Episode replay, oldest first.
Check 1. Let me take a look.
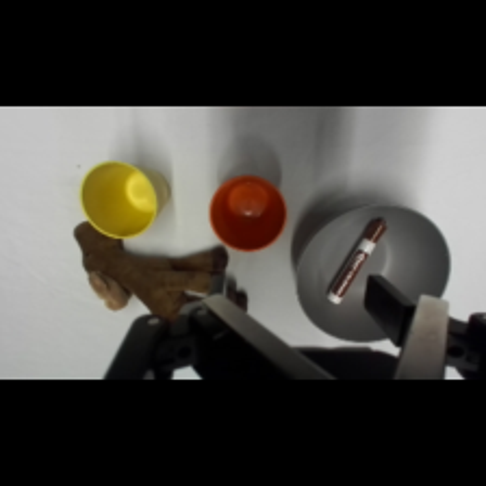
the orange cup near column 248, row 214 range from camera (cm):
33.9
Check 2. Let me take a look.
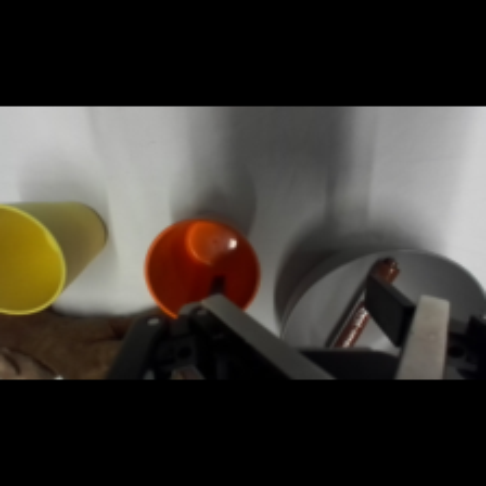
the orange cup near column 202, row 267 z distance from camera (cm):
24.7
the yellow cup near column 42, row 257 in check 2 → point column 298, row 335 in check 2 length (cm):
24.9
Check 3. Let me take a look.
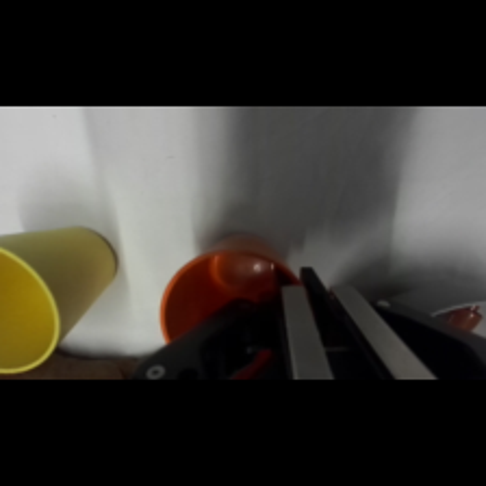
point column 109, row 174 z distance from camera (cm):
19.2
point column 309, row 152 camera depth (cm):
18.1
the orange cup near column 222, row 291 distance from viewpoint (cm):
19.9
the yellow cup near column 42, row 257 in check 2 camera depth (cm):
23.5
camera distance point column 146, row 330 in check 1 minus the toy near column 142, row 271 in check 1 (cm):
-22.6
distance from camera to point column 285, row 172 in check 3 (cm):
18.5
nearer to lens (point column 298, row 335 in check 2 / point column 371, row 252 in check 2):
point column 371, row 252 in check 2
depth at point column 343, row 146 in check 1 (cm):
31.7
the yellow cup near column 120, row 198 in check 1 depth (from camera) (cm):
32.4
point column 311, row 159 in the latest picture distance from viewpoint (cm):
18.1
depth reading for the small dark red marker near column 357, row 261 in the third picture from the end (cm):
34.0
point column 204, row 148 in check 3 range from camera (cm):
18.3
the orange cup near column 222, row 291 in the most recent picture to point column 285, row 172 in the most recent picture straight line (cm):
9.9
